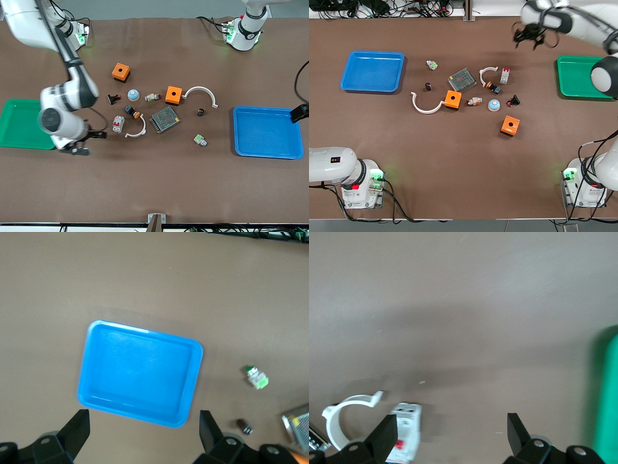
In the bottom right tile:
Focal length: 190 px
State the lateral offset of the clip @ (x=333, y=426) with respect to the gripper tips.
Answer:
Left 21.3 cm
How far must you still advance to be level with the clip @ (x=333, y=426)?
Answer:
14.7 cm
